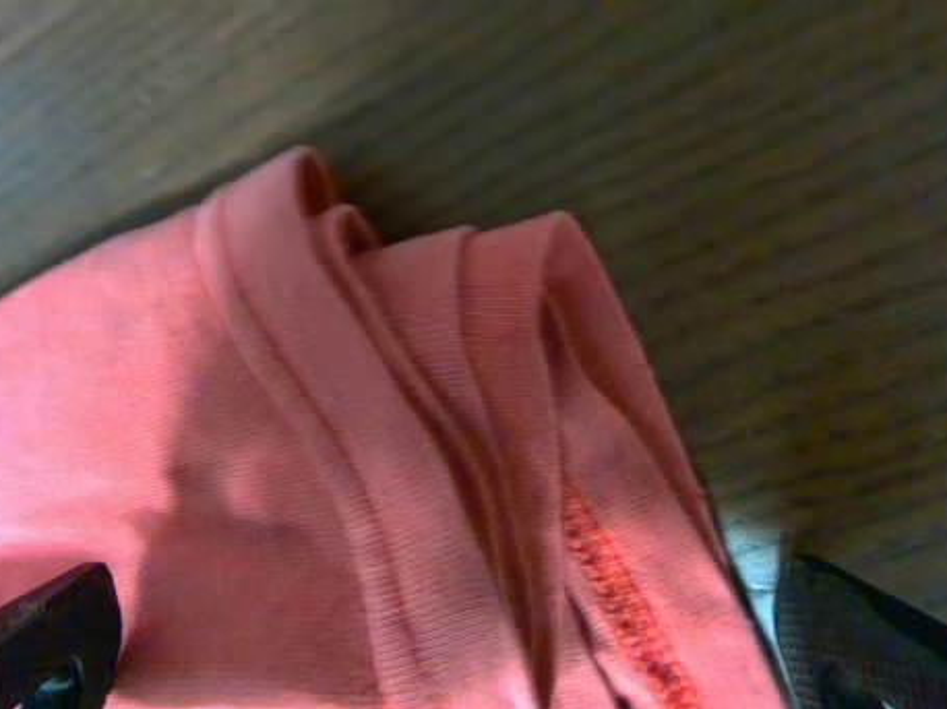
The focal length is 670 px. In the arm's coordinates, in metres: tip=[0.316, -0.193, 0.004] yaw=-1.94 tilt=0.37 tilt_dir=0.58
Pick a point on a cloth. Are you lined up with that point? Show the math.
Cloth: at (294, 416)
Spot straight below the gripper: (441, 615)
Error right in the image ~ -0.023 m
Error up in the image ~ 0.026 m
Image right, in the arm's axes = (cos(yaw), sin(yaw)) = (cos(-1.94), sin(-1.94)) = (-0.361, -0.933)
Image up, in the arm's axes = (-sin(yaw), cos(yaw)) = (0.933, -0.361)
Move = error right * image right + error up * image up = -0.023 * (-0.361, -0.933) + 0.026 * (0.933, -0.361) = (0.033, 0.012) m
New position = tip + move = (0.316, -0.193) + (0.033, 0.012) = (0.349, -0.181) m
Length of the move = sqrt(0.033**2 + 0.012**2) = 0.035 m
Lined up (within 0.02 m)? 0.035 >= 0.02, so no
